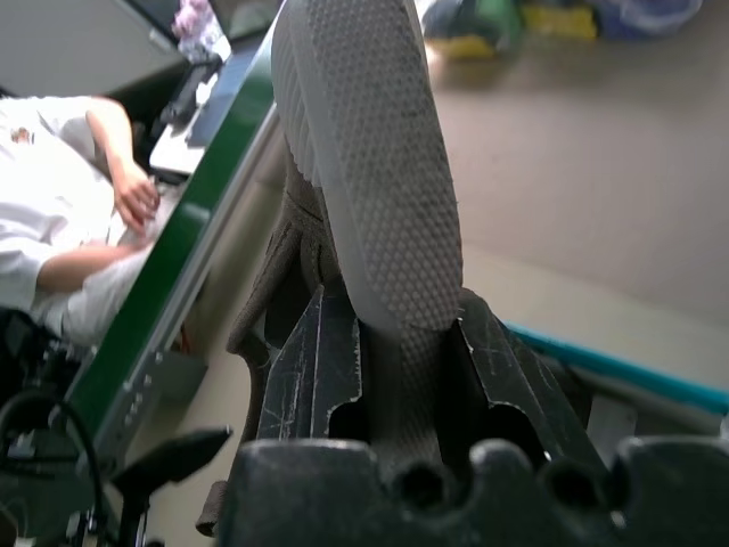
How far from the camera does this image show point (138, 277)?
439mm

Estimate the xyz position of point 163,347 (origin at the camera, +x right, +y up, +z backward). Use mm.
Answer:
(-175, -66, -401)

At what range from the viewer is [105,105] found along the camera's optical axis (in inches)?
37.73

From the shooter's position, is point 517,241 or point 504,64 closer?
point 517,241

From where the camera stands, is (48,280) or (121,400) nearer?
(121,400)

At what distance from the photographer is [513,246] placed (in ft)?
1.036

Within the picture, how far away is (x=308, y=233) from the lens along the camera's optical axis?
11.2cm

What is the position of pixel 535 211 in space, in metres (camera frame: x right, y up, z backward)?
(0.124, 0.043, -0.316)

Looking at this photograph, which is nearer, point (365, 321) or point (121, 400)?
point (365, 321)

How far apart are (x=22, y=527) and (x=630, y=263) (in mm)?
351

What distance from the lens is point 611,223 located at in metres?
0.281

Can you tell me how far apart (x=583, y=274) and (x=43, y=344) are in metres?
0.987

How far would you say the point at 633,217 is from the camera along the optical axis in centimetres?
27.5

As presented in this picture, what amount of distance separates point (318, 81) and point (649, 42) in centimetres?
35.3

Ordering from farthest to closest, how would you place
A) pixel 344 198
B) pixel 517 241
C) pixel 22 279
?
1. pixel 22 279
2. pixel 517 241
3. pixel 344 198

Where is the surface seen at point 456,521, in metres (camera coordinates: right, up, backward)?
(0.011, -0.029, -0.052)

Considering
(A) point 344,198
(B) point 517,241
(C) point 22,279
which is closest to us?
(A) point 344,198

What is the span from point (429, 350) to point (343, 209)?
2.6 centimetres

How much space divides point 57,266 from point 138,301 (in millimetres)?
538

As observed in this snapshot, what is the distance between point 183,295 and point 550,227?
310 mm

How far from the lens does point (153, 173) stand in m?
0.957

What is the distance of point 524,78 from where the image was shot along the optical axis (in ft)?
1.223

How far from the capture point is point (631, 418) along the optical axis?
0.693 feet
